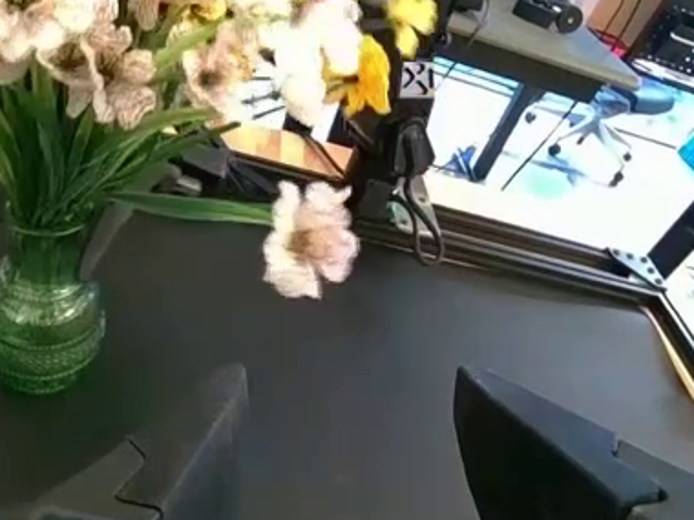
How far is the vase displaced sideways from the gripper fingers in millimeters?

Left: 158 millimetres

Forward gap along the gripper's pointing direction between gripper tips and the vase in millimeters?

195 millimetres

